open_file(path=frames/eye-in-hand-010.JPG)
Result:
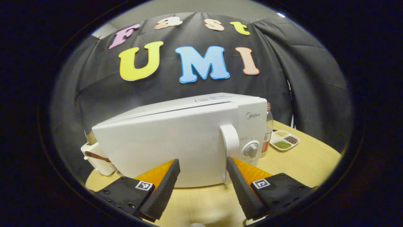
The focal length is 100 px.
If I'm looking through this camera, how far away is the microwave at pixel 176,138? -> I'd say 16.2 cm.
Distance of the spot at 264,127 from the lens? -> Depth: 18.8 cm.
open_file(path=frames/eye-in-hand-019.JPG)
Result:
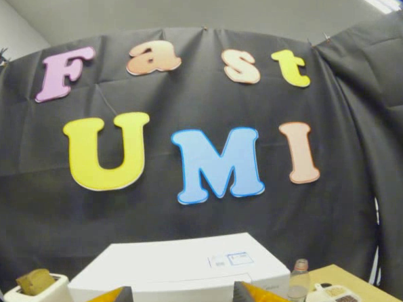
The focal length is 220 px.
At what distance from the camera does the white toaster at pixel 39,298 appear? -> 29.8 cm.
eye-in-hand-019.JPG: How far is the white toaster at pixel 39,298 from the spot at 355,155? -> Straight line: 143.7 cm.
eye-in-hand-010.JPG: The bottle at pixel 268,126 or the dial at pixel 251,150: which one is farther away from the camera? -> My answer is the bottle.
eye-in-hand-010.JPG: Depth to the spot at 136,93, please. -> Around 51.7 cm.
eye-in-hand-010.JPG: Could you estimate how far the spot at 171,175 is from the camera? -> I'd estimate 9.8 cm.
